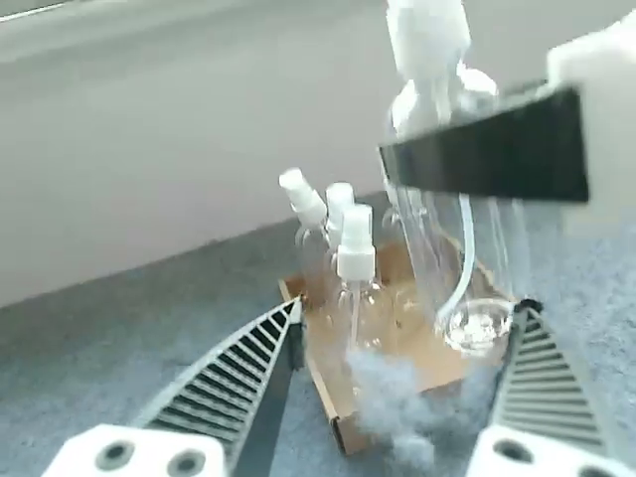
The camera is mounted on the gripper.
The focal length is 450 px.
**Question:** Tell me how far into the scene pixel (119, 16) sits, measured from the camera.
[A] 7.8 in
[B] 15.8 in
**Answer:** [B] 15.8 in

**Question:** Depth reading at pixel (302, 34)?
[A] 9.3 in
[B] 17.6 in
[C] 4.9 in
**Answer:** [B] 17.6 in

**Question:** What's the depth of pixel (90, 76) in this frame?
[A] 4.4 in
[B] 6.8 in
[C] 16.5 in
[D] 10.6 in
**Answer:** [C] 16.5 in

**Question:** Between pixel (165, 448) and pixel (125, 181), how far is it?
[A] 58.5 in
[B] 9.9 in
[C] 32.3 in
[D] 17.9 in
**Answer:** [D] 17.9 in

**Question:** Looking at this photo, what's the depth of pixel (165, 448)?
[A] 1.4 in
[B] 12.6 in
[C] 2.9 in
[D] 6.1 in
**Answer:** [C] 2.9 in

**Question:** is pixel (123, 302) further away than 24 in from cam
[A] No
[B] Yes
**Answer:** [A] No

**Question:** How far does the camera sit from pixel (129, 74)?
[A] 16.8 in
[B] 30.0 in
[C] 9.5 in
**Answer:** [A] 16.8 in

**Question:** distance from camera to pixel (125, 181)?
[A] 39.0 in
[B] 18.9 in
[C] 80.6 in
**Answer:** [B] 18.9 in

